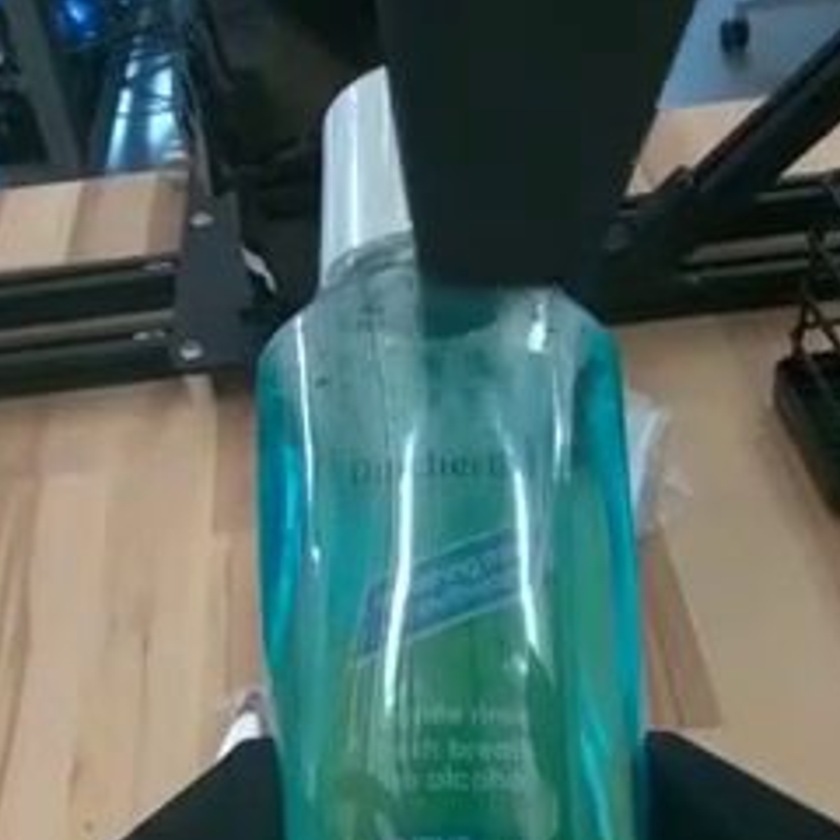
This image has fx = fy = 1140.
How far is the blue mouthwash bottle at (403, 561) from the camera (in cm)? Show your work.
Actual size ~ 3.5 cm
Edge pixels: (260, 566), (634, 554)
Size in the image = sqrt((634 - 260)**2 + (566 - 554)**2) = 374 px
Depth = focal length * actual size / size in the image = 1140 * 3.5 / 374 = 10.7 cm
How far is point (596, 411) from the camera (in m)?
0.110
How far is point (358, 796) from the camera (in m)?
0.092
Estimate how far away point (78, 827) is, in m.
0.374
